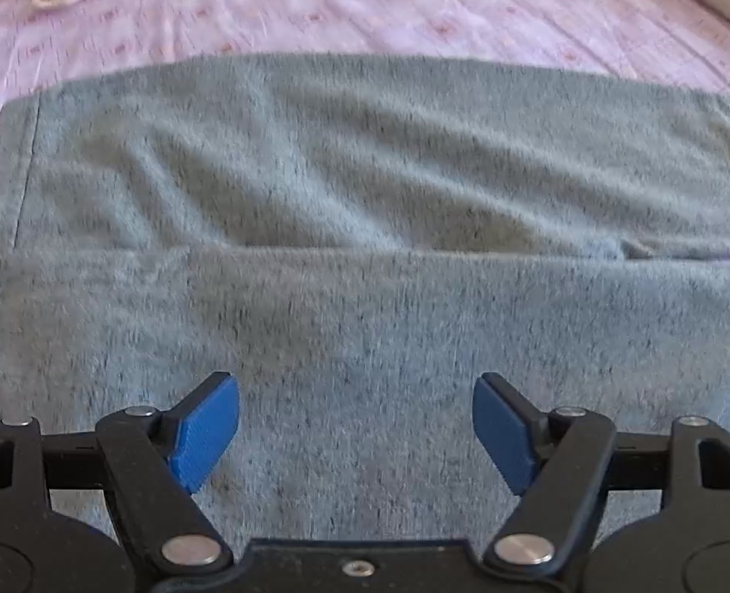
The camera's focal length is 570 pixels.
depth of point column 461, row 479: 24.5 cm
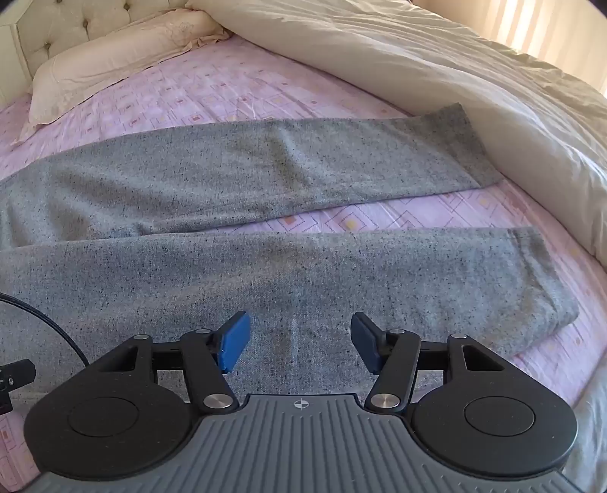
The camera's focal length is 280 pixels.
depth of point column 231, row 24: 52.8 cm
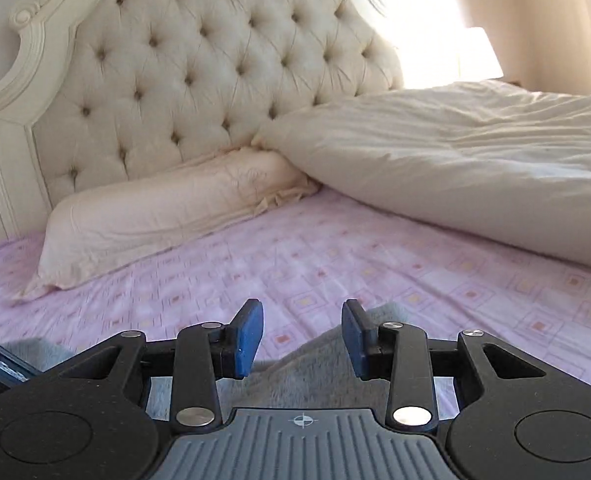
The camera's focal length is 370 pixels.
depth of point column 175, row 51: 89.1 cm
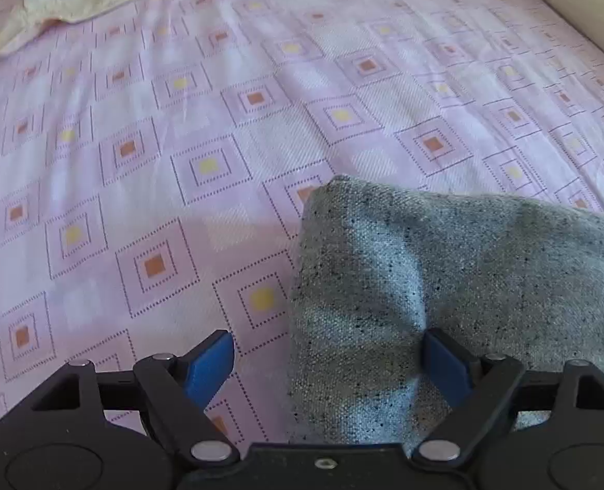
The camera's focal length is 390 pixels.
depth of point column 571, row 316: 12.8 cm
